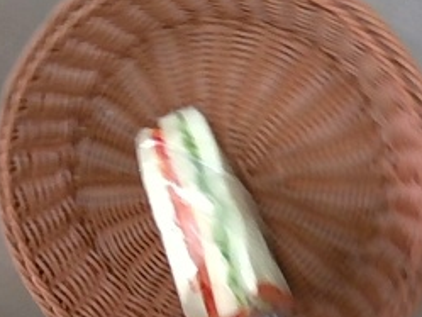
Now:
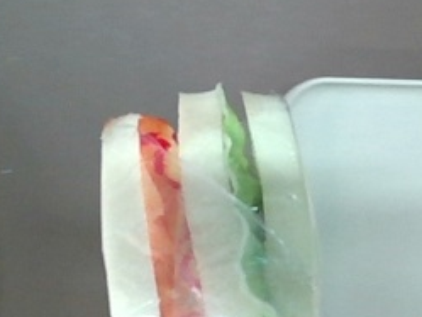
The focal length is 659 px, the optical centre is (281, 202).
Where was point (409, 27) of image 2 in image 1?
out of view
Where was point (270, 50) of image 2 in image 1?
out of view
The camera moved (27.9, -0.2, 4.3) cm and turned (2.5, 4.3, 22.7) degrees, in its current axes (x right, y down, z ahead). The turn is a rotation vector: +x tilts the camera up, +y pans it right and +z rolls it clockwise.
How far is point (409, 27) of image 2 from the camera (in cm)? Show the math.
In image 1: out of view, so can't triangulate
Depth by eye ≈ 41.7 cm
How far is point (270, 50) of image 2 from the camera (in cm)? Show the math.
In image 1: out of view, so can't triangulate
Depth by eye ≈ 41.6 cm
